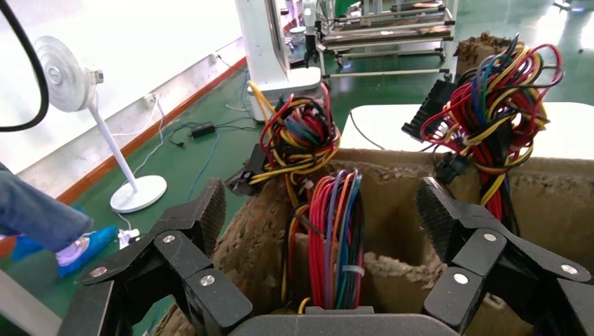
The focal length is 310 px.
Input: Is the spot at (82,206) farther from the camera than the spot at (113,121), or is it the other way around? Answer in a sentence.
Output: Comparing how far the spot at (82,206) and the spot at (113,121) are from the camera, the farther is the spot at (113,121).
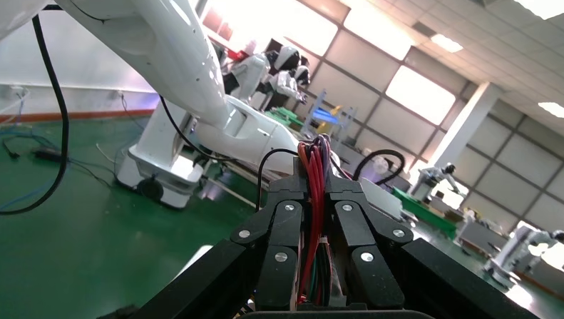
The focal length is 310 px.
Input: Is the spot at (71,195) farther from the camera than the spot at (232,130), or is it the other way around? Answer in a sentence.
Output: Comparing how far the spot at (71,195) and the spot at (232,130) are from the camera, the farther is the spot at (71,195).
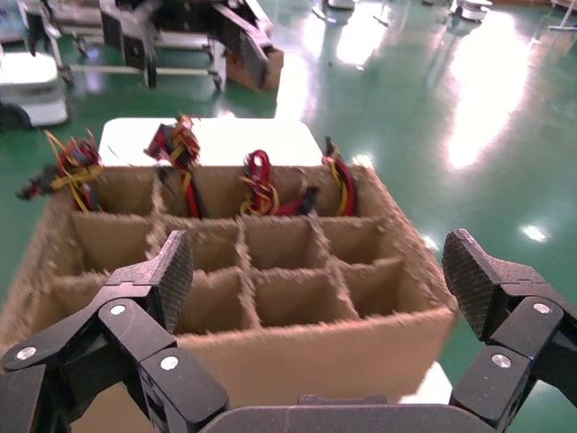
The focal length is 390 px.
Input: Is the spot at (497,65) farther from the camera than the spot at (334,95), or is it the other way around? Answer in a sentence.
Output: Comparing how far the spot at (497,65) and the spot at (334,95) are from the camera, the farther is the spot at (497,65).
